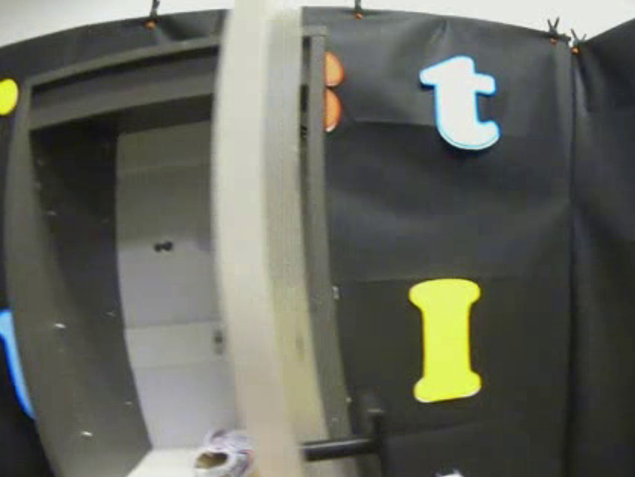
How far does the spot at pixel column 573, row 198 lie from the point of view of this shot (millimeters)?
1126 mm.
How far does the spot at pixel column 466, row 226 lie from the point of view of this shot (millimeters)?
1072 mm.
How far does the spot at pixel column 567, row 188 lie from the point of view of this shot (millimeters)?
1117 mm.
